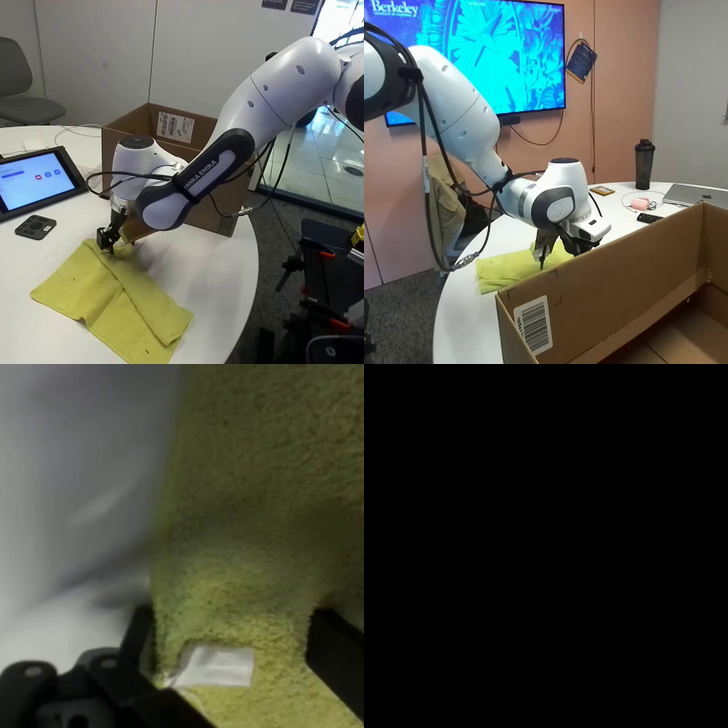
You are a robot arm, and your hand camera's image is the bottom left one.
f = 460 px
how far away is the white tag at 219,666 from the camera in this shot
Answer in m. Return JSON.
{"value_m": 0.153}
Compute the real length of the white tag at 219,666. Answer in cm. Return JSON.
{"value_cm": 2.7}
